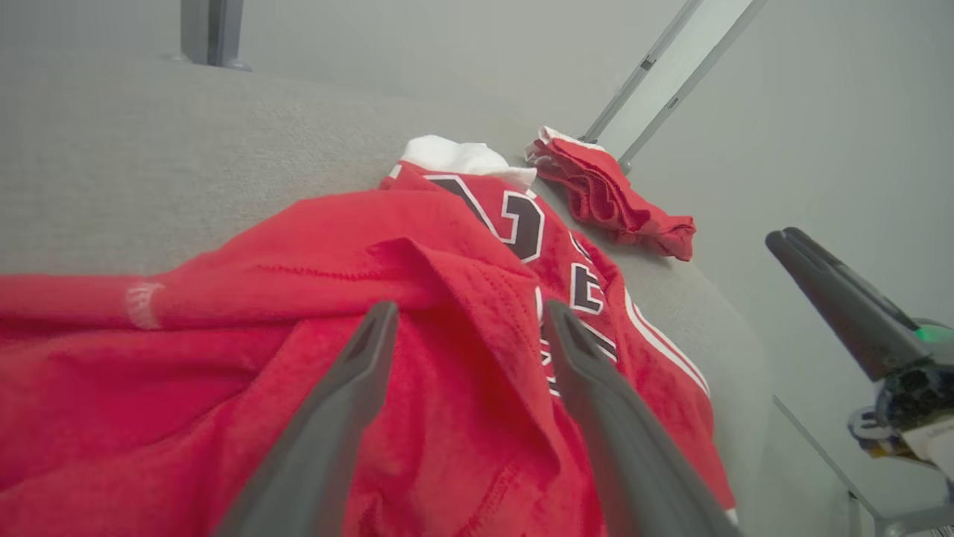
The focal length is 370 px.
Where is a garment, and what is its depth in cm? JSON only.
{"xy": [575, 162], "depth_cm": 34.2}
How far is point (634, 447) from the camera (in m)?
0.063
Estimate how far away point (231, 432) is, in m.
0.093
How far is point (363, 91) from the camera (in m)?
0.343
